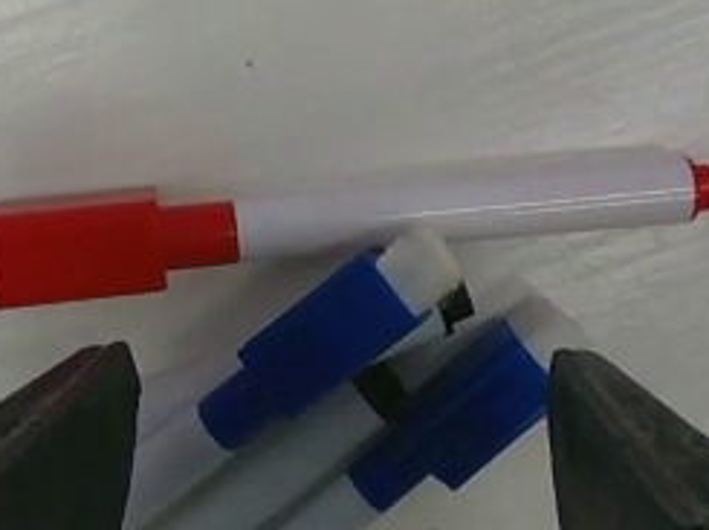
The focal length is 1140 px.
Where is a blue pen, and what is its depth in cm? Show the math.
Position in the image: (380, 299)
Endpoints: (246, 342), (297, 412)
Size in pixels = √((297 − 246)² + (412 − 342)²) = 87 px
Actual size ≈ 1.2 cm
Distance from the camera = focal length × actual size / size in pixels = 1140 × 1.2 / 87 = 15.7 cm
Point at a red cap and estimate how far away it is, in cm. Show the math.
Position in the image: (117, 241)
Endpoints: (104, 191), (115, 295)
Size in pixels = √((115 − 104)² + (295 − 191)²) = 105 px
Actual size ≈ 1.4 cm
Distance from the camera = focal length × actual size / size in pixels = 1140 × 1.4 / 105 = 15.2 cm
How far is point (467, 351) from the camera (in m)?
0.17
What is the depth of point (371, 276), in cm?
14.5
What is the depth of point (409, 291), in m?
0.15
